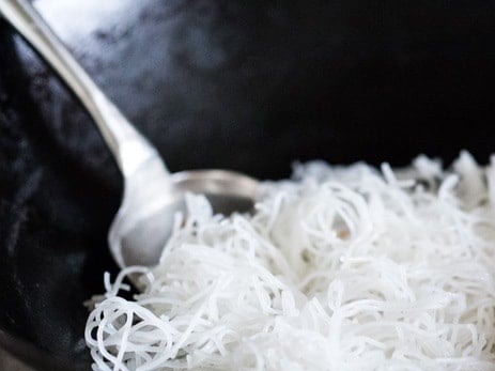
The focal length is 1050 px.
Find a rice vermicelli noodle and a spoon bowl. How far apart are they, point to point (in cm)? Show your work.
Rice vermicelli noodle: at (372, 295), depth ≈ 38.2 cm
Spoon bowl: at (164, 207), depth ≈ 41.4 cm
Difference in the image plane ≈ 8.9 cm
Depth difference = 41.4 - 38.2 = 3.2 cm
Straight-line distance = sqrt(difference in the image plane^2 + depth difference^2) = sqrt(8.9^2 + 3.2^2) = 9.5 cm
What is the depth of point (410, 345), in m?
0.358
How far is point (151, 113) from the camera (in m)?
0.427
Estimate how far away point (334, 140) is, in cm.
45.0
